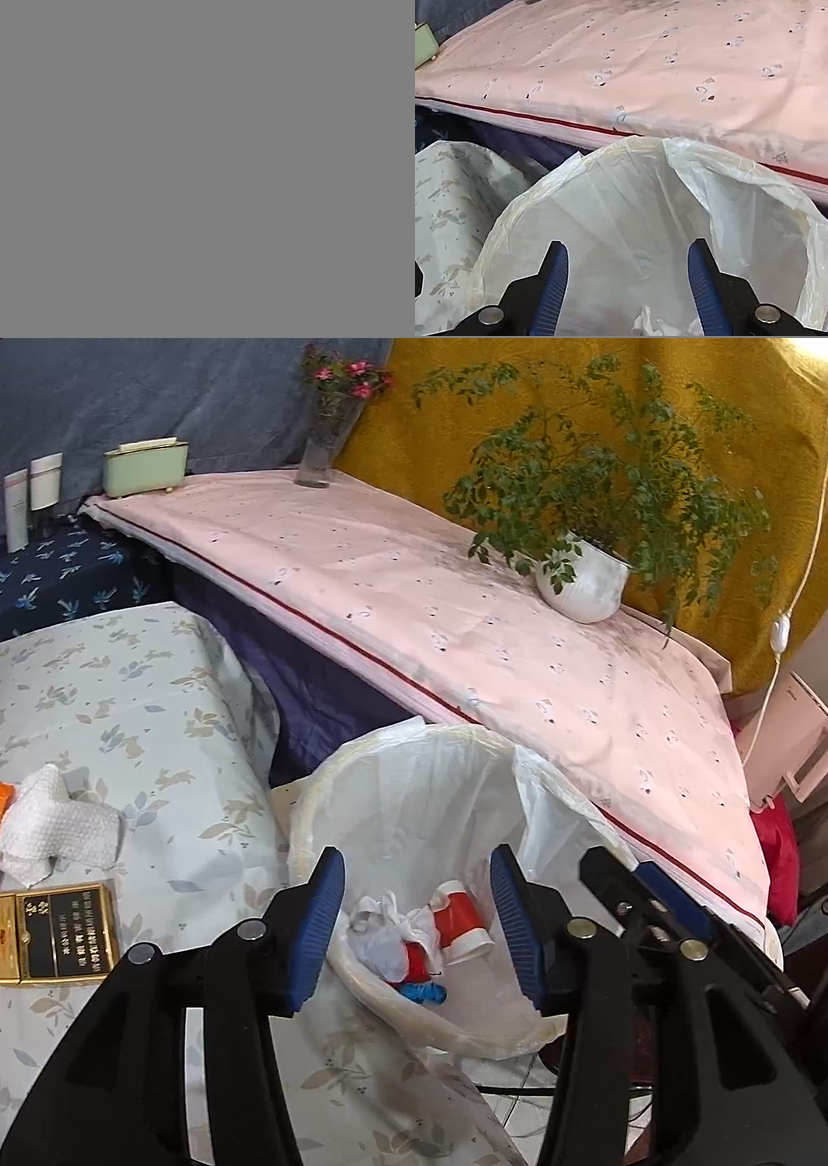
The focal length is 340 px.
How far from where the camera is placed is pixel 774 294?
247mm

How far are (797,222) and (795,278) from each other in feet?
0.158

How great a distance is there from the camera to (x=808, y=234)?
17.4cm

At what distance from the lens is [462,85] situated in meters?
0.505

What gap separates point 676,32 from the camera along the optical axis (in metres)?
0.428

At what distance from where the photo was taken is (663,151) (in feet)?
0.898

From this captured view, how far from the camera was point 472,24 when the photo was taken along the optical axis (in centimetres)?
106.1

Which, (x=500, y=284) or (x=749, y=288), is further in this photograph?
(x=500, y=284)

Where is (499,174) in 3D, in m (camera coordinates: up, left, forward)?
(-0.010, 0.204, 0.542)

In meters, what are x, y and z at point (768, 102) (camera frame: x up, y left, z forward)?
(0.054, -0.121, 0.258)

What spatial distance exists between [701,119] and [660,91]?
0.066 metres

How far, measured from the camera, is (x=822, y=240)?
164 mm

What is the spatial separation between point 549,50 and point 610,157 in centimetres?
30.4

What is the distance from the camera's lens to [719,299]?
8.5 cm

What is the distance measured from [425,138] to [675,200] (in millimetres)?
713

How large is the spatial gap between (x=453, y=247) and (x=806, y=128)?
326mm

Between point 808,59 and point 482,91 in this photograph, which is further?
point 482,91

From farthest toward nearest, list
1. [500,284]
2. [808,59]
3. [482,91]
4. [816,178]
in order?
[482,91] → [808,59] → [500,284] → [816,178]

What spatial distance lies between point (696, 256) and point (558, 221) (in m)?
0.220

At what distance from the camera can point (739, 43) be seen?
0.357 metres

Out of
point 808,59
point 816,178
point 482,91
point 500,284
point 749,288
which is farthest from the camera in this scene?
point 482,91

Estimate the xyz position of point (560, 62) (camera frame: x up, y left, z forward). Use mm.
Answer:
(148, 85, 456)

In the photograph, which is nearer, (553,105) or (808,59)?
(808,59)
